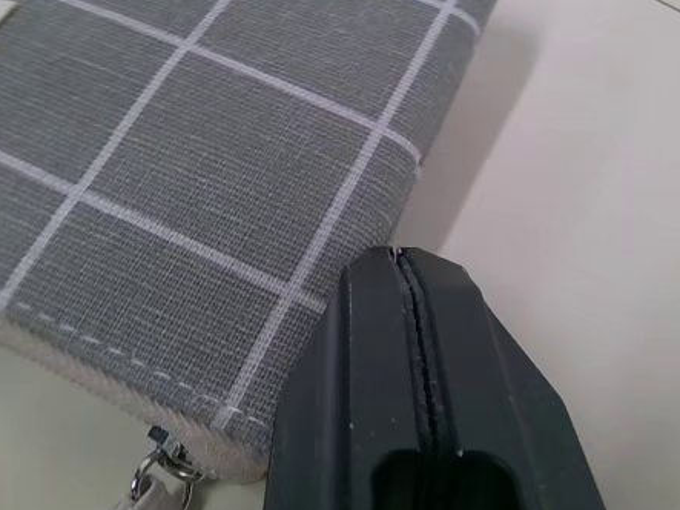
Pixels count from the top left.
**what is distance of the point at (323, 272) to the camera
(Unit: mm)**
91 mm

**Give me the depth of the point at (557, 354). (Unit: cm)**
11.5 cm

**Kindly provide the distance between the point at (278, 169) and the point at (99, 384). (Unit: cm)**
4.2 cm

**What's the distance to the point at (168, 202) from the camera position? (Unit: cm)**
9.5 cm

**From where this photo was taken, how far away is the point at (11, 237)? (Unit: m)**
0.090 m

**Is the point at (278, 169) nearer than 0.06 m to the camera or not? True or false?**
False

